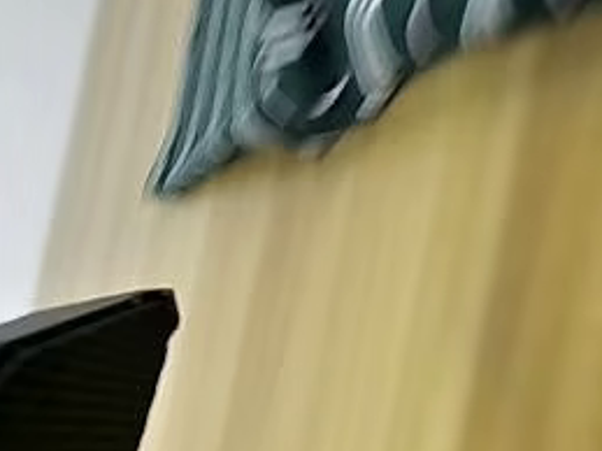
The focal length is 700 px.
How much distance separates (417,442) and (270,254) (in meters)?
0.111

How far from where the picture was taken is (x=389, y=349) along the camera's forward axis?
18.8 centimetres

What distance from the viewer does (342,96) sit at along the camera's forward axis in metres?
0.216

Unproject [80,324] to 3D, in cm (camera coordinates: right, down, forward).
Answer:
(-2.4, 1.1, 8.4)

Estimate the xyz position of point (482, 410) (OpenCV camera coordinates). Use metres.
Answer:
(0.040, 0.042, 0.152)

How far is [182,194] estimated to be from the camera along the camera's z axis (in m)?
0.371

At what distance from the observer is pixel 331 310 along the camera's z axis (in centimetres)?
22.0

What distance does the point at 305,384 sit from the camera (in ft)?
0.739

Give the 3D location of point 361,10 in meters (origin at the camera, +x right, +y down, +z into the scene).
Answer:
(0.017, -0.060, 0.196)

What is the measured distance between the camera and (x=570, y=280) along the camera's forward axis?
137 millimetres

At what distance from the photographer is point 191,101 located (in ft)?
1.217

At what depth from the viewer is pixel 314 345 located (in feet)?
0.738

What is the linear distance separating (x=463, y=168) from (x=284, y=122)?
0.077m

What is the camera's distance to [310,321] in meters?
0.229

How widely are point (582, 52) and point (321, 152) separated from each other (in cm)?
11.5

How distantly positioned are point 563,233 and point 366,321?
75mm

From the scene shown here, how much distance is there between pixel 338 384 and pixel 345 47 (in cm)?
9.9

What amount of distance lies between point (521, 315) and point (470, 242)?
0.082ft
